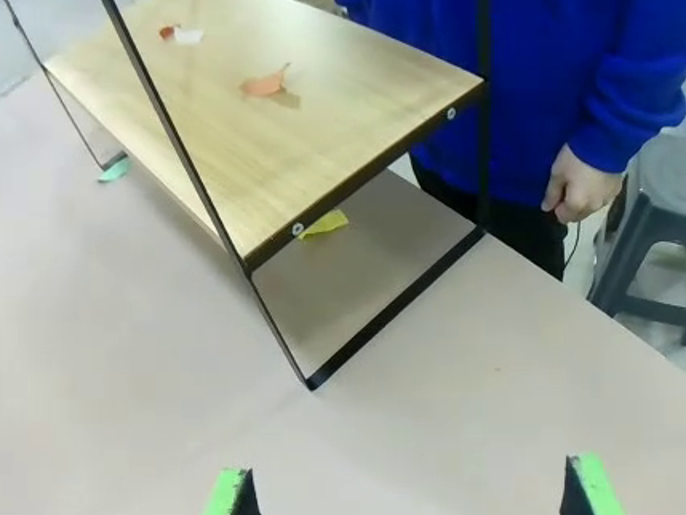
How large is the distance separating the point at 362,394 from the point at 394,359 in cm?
3.8

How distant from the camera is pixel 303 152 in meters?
0.351

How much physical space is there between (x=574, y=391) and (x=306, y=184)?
0.806 ft

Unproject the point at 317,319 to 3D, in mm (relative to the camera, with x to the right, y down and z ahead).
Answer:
(-21, 50, 471)

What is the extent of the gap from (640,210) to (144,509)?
1072 millimetres

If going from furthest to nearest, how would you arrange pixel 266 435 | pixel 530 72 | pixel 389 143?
pixel 530 72
pixel 266 435
pixel 389 143

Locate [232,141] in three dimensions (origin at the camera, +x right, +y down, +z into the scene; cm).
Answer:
(-7.3, -7.7, 37.2)

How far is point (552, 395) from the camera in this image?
0.395 metres

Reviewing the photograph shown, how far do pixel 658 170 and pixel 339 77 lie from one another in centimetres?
97.0

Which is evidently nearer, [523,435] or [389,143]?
[389,143]

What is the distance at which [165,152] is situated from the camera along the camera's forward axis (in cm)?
37.7

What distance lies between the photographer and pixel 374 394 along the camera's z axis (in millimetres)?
421

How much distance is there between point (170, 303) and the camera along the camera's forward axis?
0.509m

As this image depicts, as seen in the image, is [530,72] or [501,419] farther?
[530,72]

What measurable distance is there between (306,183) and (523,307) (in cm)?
21.6

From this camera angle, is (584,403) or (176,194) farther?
(584,403)

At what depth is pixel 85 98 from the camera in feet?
1.495

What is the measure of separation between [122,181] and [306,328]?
314 millimetres

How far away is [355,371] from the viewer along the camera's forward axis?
435mm

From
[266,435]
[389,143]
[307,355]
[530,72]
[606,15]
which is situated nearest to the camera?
[389,143]

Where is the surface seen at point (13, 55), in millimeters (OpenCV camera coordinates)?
(-1917, -1204, 2825)

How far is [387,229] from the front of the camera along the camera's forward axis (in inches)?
20.37

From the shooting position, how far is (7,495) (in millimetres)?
417
